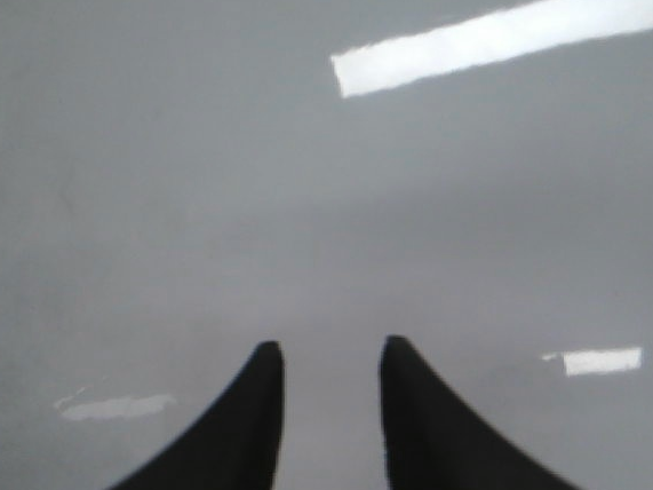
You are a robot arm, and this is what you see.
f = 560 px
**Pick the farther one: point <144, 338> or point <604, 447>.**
point <144, 338>

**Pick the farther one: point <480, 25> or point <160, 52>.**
point <160, 52>

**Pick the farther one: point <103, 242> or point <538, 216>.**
point <103, 242>

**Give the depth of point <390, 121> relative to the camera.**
11.0 inches

